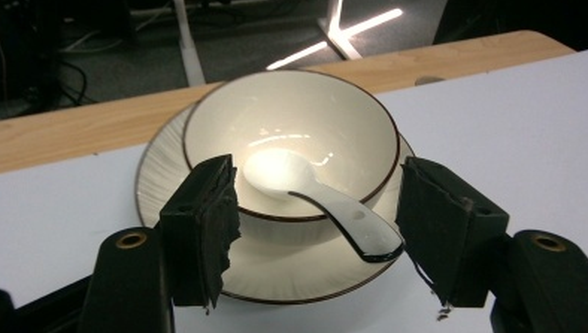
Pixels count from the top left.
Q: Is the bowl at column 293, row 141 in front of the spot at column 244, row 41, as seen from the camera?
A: yep
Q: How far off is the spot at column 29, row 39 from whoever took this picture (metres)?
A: 1.152 m or so.
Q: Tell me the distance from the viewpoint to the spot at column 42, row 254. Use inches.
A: 7.6 in from the camera.
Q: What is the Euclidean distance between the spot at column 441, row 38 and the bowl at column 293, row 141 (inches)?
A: Just about 55.6 in.
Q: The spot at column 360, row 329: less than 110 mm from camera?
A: nope
